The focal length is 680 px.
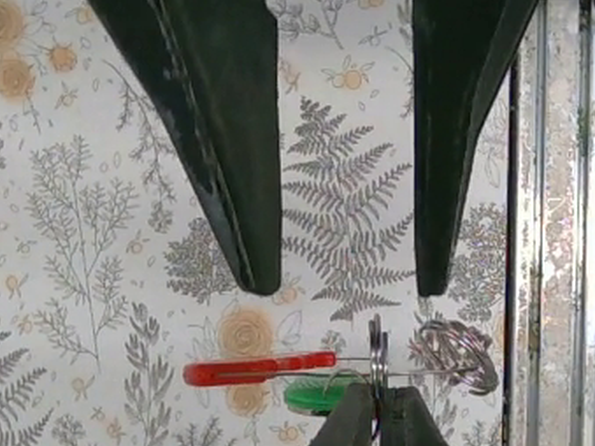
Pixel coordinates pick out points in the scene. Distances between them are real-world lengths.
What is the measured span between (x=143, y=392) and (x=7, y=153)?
0.198 metres

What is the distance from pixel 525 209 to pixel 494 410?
0.457ft

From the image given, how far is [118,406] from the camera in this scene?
0.496m

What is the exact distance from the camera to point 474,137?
0.108 m

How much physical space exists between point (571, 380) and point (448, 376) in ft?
0.276

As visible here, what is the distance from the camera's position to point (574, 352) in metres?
0.439

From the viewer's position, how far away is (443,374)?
0.455 m

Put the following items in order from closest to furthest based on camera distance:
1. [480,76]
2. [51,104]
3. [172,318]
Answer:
[480,76]
[172,318]
[51,104]

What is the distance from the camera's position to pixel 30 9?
0.539 m

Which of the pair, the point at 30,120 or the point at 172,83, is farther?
the point at 30,120

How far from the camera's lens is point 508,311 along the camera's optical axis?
1.492 ft

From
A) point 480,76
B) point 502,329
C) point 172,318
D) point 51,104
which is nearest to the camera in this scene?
point 480,76

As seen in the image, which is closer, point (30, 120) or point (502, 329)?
point (502, 329)

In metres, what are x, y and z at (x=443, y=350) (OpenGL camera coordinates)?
(0.100, -0.087, -0.457)

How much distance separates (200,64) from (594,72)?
420mm

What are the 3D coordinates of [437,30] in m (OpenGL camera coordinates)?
(0.019, 0.026, -0.095)

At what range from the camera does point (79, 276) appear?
0.511 metres

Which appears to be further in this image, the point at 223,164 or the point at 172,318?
the point at 172,318

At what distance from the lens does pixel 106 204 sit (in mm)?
513

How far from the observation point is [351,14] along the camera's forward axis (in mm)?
494

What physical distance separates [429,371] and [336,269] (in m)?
0.095

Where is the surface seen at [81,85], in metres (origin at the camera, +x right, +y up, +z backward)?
(-0.152, 0.096, -0.526)

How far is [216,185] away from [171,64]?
0.021 m
